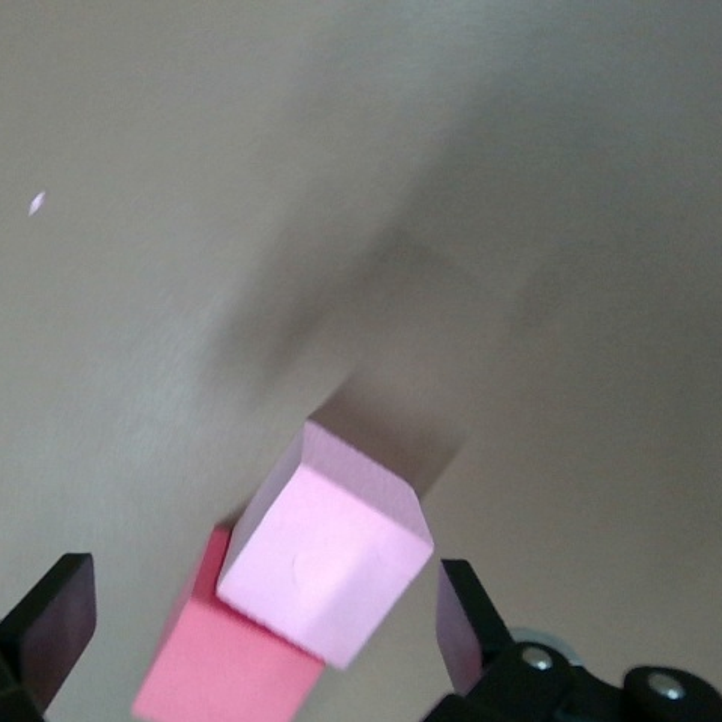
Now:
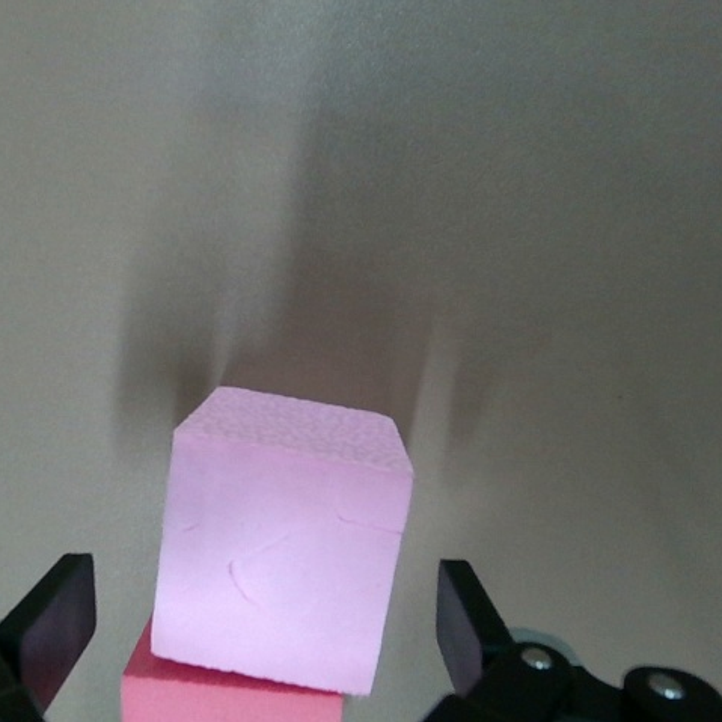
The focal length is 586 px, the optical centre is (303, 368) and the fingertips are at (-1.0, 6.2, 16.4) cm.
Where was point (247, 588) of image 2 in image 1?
[298, 576]
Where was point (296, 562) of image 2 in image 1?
[337, 572]
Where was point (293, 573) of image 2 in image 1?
[332, 578]
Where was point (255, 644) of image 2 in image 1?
[287, 613]
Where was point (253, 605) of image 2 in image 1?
[297, 588]
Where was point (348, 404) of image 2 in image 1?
[393, 469]
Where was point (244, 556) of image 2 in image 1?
[305, 555]
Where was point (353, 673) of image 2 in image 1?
[340, 652]
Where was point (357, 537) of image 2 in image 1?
[382, 571]
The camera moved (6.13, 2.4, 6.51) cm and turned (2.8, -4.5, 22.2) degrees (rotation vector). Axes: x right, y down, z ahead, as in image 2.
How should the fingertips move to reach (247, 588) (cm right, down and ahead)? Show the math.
In image 1: (298, 576)
Lens distortion: small
With the camera's turn undone = (298, 576) rotated by (-2.8, 4.5, -22.2) degrees = (430, 587)
Disparity in x = 430 - 247 = 183 px
Pixels from centre = 430 - 303 = 127 px
Depth = (focal length × move right - pixels from centre × move ahead) / disparity = (586 × 6.13 - 127 × 6.51) / 183 = (3592.18 - 826.77) / 183 = 2765.41 / 183 = 15.1 cm
Right of the camera = (x - centre x) × depth / focal length = (247 - 303) × 15.1 / 586 = -1.4 cm
Down from the camera = (y - centre y) × depth / focal length = (588 - 368) × 15.1 / 586 = 5.7 cm
Offset = (right, down, depth) - fingertips = (-1.4, 5.7, 15.1) - (-1.0, 6.2, 16.4) = (-0.4, -0.5, -1.3) cm
If I closed now, would that point be between the fingertips? yes
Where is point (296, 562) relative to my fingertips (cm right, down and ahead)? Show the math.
In image 1: (337, 572)
Lens distortion: small
With the camera's turn undone = (337, 572) rotated by (-2.8, 4.5, -22.2) degrees = (466, 569)
Disparity in x = 466 - 296 = 170 px
Pixels from centre = 466 - 303 = 163 px
Depth = (focal length × move right - pixels from centre × move ahead) / disparity = (586 × 6.13 - 163 × 6.51) / 170 = (3592.18 - 1061.13) / 170 = 2531.05 / 170 = 14.9 cm
Right of the camera = (x - centre x) × depth / focal length = (296 - 303) × 14.9 / 586 = -0.2 cm
Down from the camera = (y - centre y) × depth / focal length = (562 - 368) × 14.9 / 586 = 4.9 cm
Offset = (right, down, depth) - fingertips = (-0.2, 4.9, 14.9) - (-1.0, 6.2, 16.4) = (0.8, -1.3, -1.5) cm
If I closed now, would that point be between the fingertips? maybe
